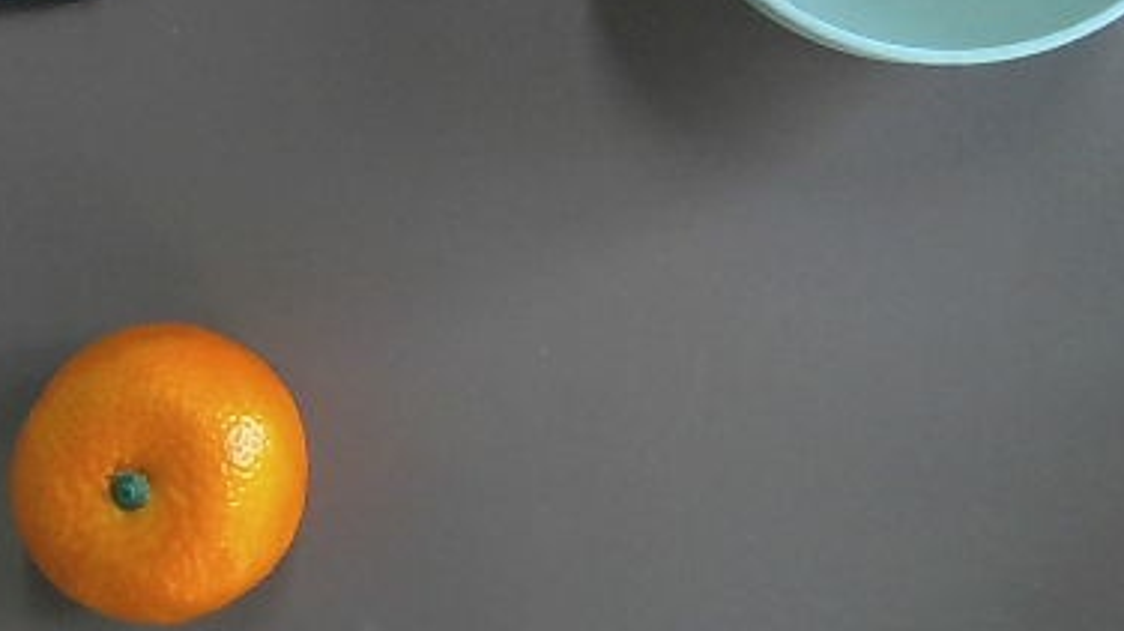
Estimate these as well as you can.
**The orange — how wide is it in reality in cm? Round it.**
7

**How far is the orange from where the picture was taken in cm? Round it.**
32

